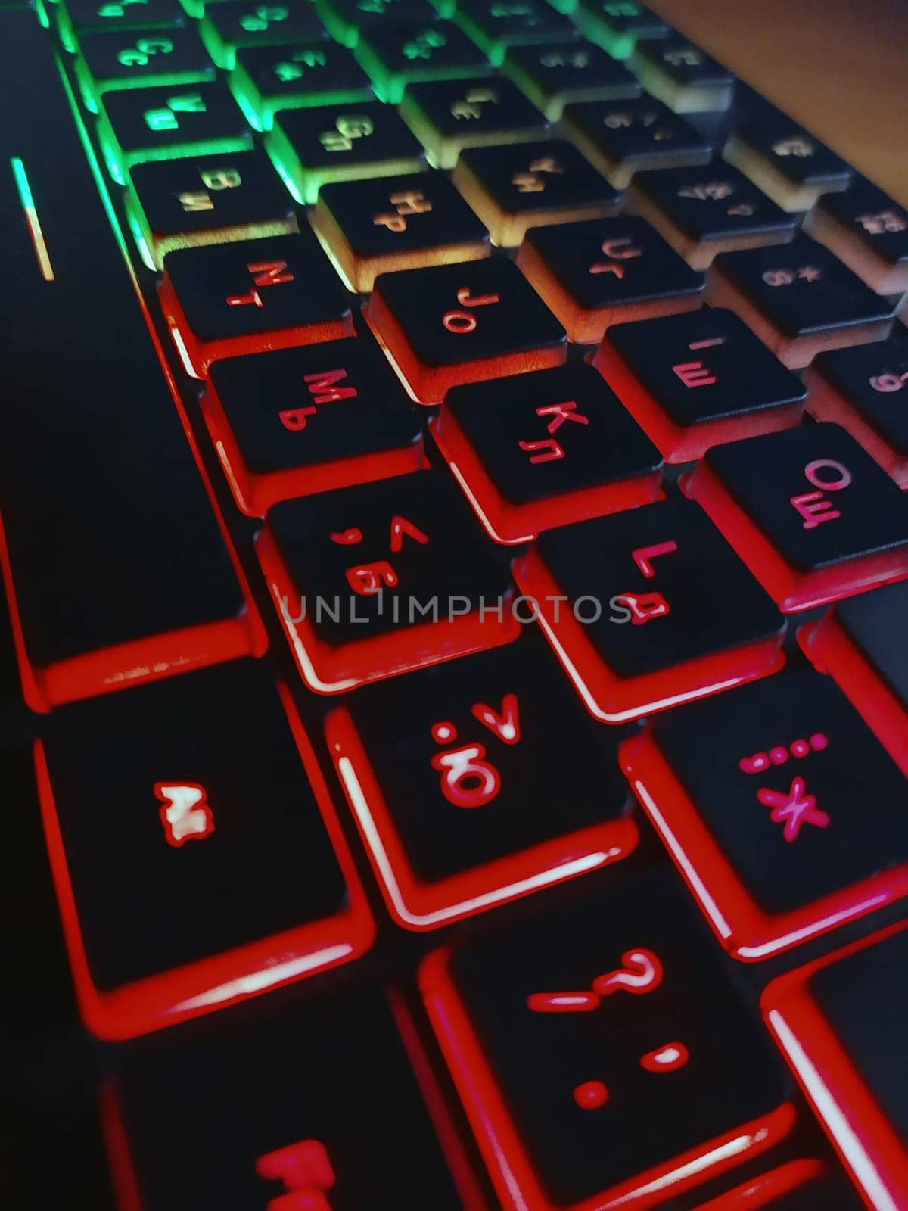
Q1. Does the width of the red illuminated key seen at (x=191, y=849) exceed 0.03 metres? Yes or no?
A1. No

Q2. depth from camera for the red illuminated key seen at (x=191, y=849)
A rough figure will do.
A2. 0.07 metres

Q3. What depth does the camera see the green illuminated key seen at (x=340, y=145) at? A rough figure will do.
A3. 0.11 metres

